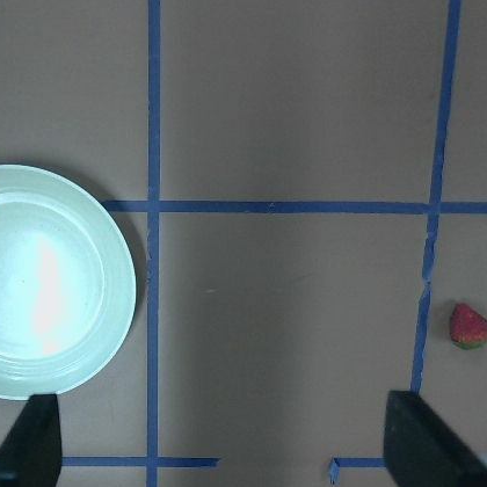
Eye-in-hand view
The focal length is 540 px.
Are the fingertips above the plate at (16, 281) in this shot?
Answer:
No.
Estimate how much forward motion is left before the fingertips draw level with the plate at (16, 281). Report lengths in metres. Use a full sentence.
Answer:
Only counting the approach direction, the plate at (16, 281) is forward of the fingertip plane by 0.30 metres.
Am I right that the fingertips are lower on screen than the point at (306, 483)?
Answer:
No.
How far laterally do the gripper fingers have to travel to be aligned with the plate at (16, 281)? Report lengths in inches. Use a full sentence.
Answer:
To line the gripper up with the plate at (16, 281), it needs to move 6 inches to the left.
